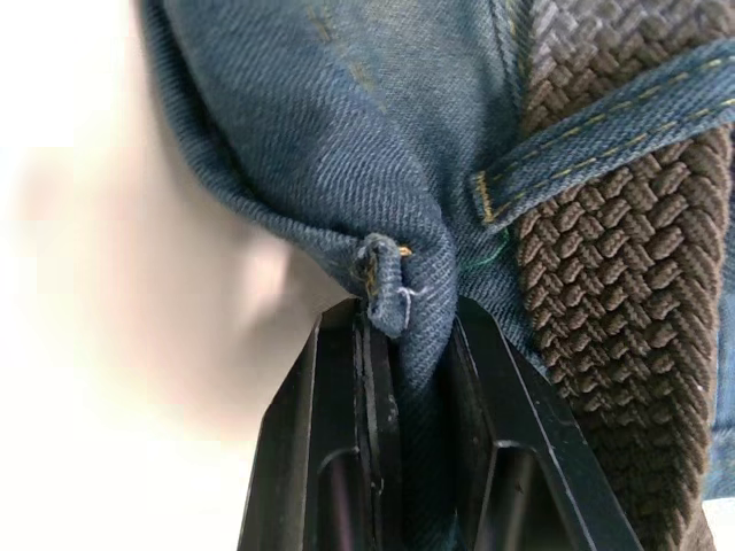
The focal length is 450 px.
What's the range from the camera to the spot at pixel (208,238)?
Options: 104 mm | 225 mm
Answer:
104 mm
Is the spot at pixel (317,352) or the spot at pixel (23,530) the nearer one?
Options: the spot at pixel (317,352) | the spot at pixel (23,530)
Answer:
the spot at pixel (317,352)
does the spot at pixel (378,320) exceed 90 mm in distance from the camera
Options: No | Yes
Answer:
No
